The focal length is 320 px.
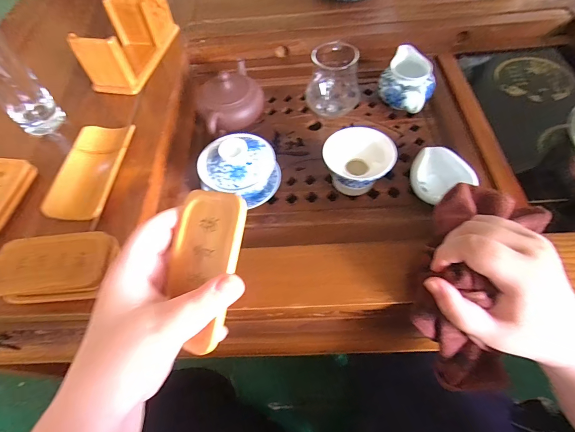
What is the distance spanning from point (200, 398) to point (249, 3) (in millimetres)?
733

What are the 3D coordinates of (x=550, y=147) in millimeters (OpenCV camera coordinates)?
(326, -85, 395)

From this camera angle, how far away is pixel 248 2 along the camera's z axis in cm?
63.7

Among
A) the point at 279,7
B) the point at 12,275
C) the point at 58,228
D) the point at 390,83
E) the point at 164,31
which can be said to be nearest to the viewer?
the point at 12,275

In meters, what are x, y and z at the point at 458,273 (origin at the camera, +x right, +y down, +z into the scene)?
(0.140, 0.048, 0.262)

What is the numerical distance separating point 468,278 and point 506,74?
42.3 centimetres

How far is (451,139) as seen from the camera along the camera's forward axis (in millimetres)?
467

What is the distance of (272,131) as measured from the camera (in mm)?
507

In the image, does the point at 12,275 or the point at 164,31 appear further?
the point at 164,31

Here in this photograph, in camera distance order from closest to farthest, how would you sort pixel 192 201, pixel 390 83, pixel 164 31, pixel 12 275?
pixel 192 201 → pixel 12 275 → pixel 390 83 → pixel 164 31

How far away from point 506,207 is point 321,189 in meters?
0.209

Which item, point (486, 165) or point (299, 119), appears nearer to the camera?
point (486, 165)

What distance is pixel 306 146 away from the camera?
18.81 inches

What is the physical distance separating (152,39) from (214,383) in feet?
1.976

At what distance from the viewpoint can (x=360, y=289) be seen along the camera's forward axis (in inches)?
12.46

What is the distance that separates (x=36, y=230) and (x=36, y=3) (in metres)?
0.584

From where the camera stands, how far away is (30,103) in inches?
17.95

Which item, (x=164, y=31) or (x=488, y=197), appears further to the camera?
(x=164, y=31)

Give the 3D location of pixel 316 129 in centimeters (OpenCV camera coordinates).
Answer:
(4.6, -13.5, 50.0)

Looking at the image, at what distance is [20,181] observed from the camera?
40.2cm

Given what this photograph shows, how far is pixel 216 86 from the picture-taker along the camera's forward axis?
1.552 feet

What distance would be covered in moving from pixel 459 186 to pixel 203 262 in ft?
0.913

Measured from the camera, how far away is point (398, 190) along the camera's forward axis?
42.8 cm
